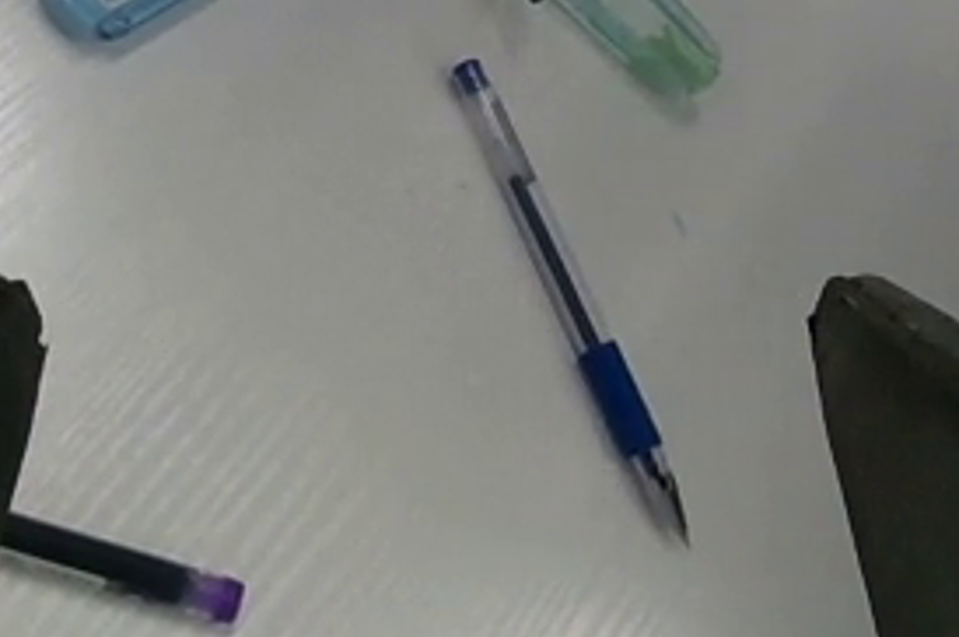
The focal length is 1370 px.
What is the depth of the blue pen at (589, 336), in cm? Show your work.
Physical span: about 13.7 cm
Endpoints: (461, 64), (686, 542)
Span in the image = sqrt((686 - 461)^2 + (542 - 64)^2) = 528 px
Depth = focal length * physical span / span in the image = 1370 * 13.7 / 528 = 35.5 cm
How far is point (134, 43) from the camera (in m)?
0.338
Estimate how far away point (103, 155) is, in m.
0.323
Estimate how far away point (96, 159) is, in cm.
32.2
